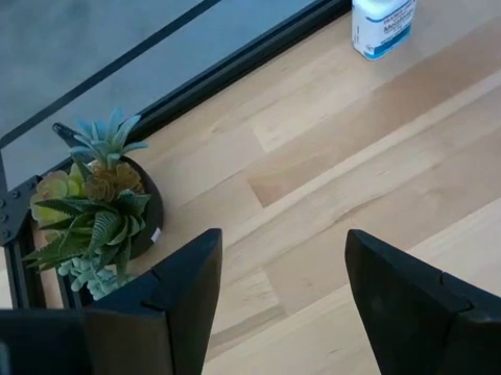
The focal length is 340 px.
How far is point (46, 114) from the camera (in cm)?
165.1
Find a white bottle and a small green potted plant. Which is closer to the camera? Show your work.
White bottle: pixel (381, 16), depth ≈ 28.9 cm
Small green potted plant: pixel (96, 203), depth ≈ 24.9 cm
Depths: 24.9 < 28.9
Closer to the camera: small green potted plant
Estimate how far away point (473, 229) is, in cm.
26.3
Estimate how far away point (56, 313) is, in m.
0.037
